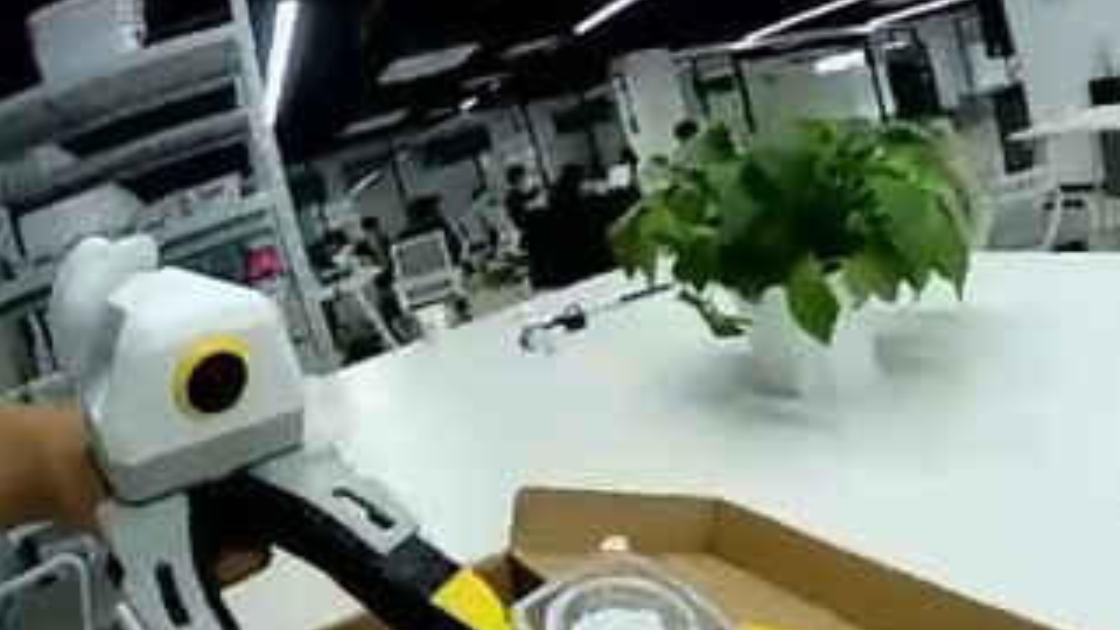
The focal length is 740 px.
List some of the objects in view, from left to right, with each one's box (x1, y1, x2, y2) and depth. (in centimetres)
- white office chair: [392, 231, 462, 322]; 531.8 cm
- green potted plant: [612, 119, 976, 392]; 67.5 cm
- white office chair: [980, 172, 1064, 252]; 266.3 cm

